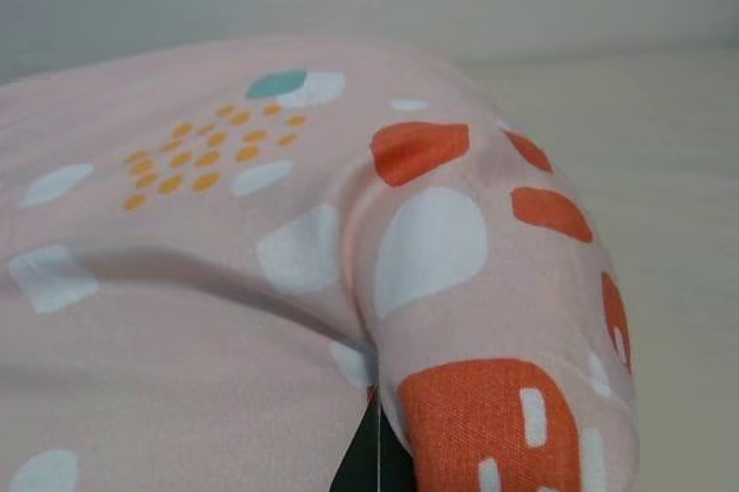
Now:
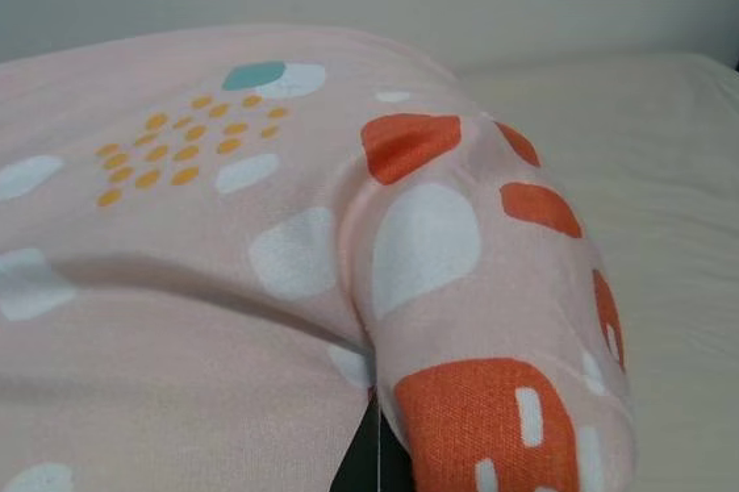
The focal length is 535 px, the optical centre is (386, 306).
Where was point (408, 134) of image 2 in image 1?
moved
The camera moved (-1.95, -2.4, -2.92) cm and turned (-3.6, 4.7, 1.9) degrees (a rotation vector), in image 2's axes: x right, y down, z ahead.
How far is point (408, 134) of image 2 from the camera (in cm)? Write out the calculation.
Match in image 1: it moved, so can't triangulate
Depth ~ 11.8 cm
